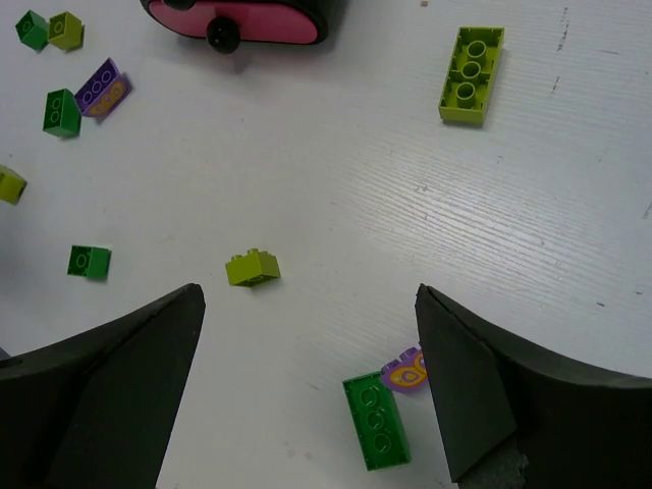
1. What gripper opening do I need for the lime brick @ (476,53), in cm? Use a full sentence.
To grasp the lime brick @ (476,53), the gripper must open about 3.4 centimeters.
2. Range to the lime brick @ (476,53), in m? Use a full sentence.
The lime brick @ (476,53) lies at roughly 0.289 meters from the camera.
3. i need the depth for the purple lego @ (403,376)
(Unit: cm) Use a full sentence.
The purple lego @ (403,376) has a depth from the camera of 26.2 centimeters.
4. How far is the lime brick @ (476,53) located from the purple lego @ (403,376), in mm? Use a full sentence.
The distance separating the lime brick @ (476,53) and the purple lego @ (403,376) is roughly 236 millimeters.
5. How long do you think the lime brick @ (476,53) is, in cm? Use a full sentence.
End to end, the lime brick @ (476,53) spans about 6.6 centimeters.
